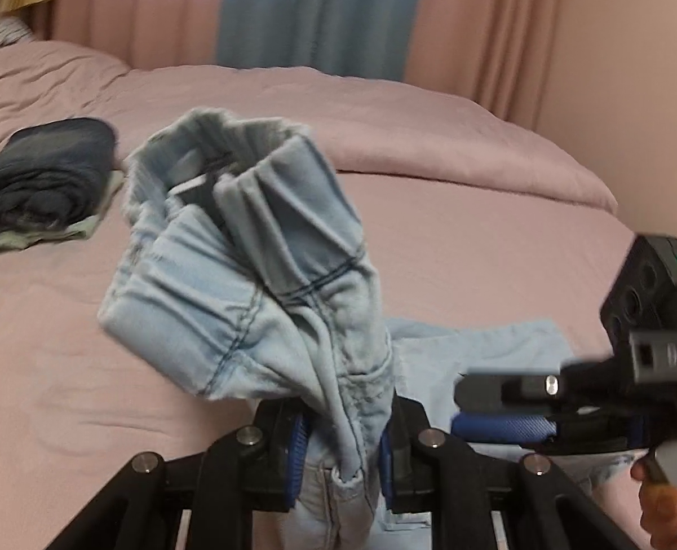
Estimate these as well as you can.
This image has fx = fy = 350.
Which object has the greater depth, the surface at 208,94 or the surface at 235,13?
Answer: The surface at 235,13.
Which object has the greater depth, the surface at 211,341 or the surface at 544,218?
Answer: The surface at 544,218.
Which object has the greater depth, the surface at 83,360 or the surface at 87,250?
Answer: The surface at 87,250.
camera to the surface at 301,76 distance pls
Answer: 1.048 m.
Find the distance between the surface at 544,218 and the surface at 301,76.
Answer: 0.890 m.
